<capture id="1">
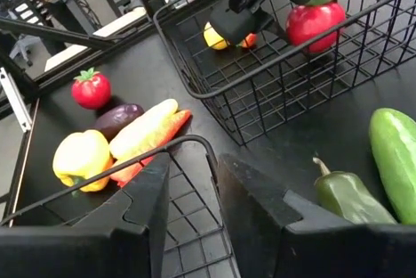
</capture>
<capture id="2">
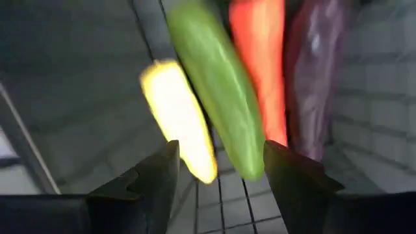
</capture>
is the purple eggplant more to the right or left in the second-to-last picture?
Left

